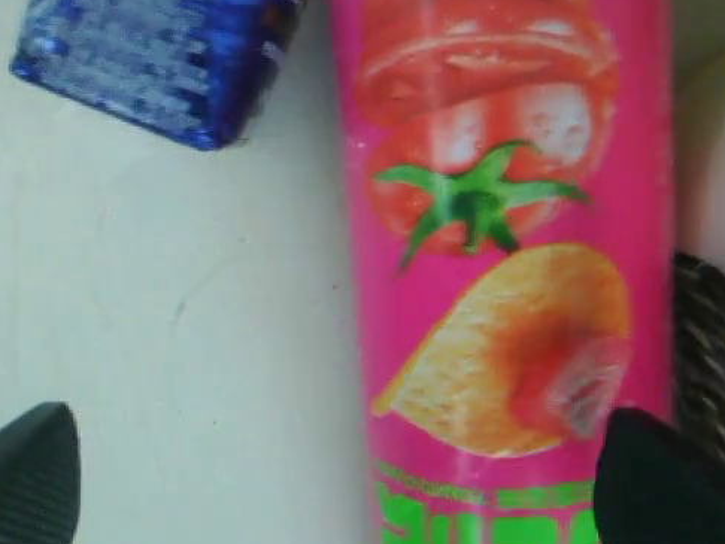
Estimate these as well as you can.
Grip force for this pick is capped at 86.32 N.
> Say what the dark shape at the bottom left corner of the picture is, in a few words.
A black gripper fingertip
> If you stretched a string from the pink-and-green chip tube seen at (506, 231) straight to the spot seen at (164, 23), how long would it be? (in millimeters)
74 millimetres
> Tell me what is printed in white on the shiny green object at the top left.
The object there is blue, not green.
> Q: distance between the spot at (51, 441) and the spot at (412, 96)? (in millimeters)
81 millimetres
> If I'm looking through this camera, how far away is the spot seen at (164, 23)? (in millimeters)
137 millimetres
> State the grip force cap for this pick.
86.32 N
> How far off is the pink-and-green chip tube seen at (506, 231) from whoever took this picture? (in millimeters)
131 millimetres
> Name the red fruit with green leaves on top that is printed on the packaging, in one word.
Tomato
